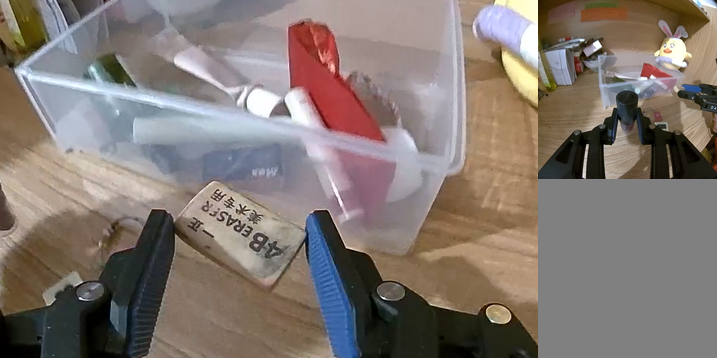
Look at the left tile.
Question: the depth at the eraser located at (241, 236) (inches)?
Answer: 5

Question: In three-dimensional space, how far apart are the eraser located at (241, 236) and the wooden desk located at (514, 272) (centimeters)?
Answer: 15

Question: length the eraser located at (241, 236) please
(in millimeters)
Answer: 41

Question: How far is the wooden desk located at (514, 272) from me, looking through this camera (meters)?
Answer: 0.14

